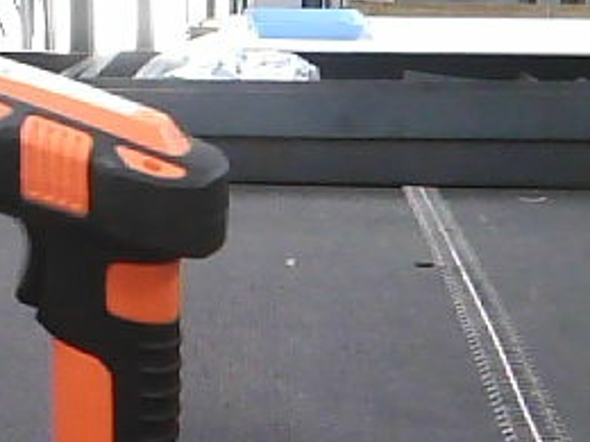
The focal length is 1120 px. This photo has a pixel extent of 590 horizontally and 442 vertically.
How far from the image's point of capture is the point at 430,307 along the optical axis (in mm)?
681

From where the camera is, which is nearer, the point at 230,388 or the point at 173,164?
the point at 173,164

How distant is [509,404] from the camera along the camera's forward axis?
55.3 cm

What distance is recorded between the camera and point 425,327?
2.127 ft

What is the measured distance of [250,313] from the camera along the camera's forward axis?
657mm

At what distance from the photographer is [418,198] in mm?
921

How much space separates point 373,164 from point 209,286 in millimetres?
296

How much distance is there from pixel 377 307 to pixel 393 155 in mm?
300

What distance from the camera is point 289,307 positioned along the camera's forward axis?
0.671 m

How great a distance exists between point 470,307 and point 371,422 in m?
0.173

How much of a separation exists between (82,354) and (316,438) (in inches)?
6.88

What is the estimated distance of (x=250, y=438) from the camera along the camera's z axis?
0.510m

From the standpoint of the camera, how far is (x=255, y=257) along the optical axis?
763mm

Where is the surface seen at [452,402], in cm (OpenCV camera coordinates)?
(7.6, 8.9, 55.3)

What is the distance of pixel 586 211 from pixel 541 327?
10.21 inches

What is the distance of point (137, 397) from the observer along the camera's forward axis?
0.374 m

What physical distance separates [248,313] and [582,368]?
185mm

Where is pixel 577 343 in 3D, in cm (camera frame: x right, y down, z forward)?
(15.3, 6.8, 63.2)

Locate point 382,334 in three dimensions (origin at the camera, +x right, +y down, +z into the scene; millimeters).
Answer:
(49, 64, 639)
